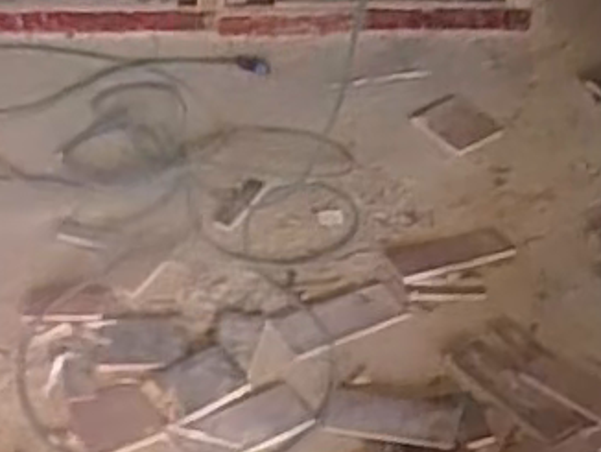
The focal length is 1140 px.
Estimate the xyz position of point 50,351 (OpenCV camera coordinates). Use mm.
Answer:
(-465, 234, 2137)

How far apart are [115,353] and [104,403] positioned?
12.3 centimetres

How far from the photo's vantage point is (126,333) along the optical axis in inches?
86.24

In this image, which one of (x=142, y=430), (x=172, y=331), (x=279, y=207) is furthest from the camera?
(x=279, y=207)

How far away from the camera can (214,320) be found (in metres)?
2.223

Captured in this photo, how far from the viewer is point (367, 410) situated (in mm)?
2009

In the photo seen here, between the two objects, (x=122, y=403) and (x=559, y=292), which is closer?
(x=122, y=403)

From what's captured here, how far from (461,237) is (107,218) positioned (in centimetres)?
75.5

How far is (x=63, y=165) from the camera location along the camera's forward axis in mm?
2672

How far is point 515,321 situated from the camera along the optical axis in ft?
7.235

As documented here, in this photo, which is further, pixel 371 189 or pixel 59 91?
pixel 59 91

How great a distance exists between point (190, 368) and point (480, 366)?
20.85 inches

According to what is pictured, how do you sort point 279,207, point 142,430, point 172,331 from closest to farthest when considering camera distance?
point 142,430 → point 172,331 → point 279,207

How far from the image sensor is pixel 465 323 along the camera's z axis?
85.34 inches

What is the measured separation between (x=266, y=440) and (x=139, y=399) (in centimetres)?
26.0

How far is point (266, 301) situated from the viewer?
2.243 m

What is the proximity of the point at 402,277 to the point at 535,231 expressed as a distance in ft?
1.129

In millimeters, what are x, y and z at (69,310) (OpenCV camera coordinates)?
(-444, 163, 2203)

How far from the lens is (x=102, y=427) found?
1.997 m

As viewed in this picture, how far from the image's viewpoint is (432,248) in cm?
236.8

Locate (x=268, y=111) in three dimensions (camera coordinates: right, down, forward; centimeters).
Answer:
(-7.7, -27.2, 273.7)

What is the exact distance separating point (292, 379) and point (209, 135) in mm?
793

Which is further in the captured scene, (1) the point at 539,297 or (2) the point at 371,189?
(2) the point at 371,189
